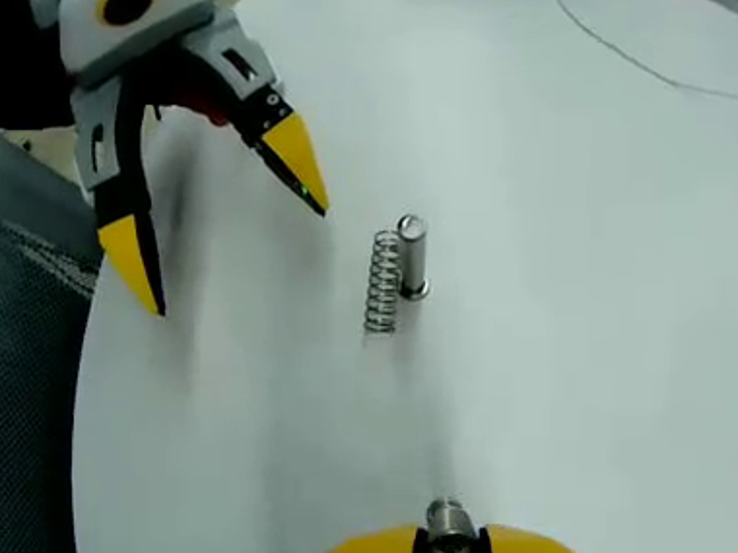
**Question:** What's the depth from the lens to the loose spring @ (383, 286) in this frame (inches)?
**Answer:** It's about 8.2 inches away.

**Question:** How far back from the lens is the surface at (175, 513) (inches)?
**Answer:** Estimated at 6.9 inches.

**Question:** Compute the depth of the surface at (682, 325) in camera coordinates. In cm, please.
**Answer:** Roughly 18.4 centimeters from the viewpoint.

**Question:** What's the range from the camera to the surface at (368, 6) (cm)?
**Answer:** Roughly 35.8 centimeters from the viewpoint.

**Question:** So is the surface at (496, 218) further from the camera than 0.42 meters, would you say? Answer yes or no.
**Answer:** no

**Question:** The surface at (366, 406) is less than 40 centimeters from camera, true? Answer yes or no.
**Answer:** yes

